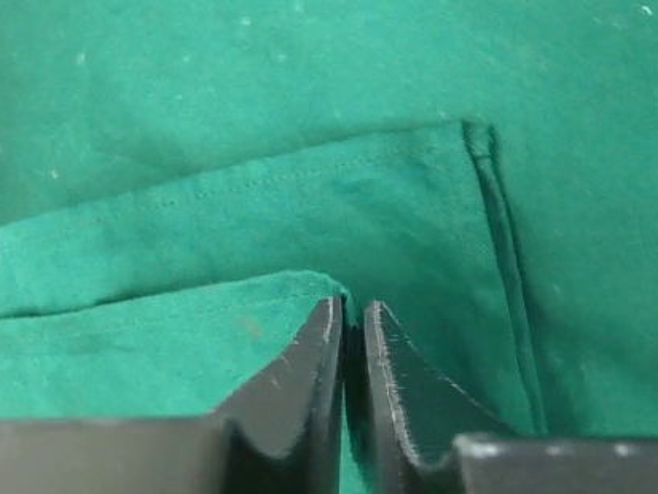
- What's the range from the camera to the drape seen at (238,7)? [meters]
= 0.205
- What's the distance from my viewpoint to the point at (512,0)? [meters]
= 0.162
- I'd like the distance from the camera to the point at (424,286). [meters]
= 0.181
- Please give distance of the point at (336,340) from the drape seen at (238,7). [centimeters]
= 13.3
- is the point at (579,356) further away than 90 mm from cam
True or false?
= true
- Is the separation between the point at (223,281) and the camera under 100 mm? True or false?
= false
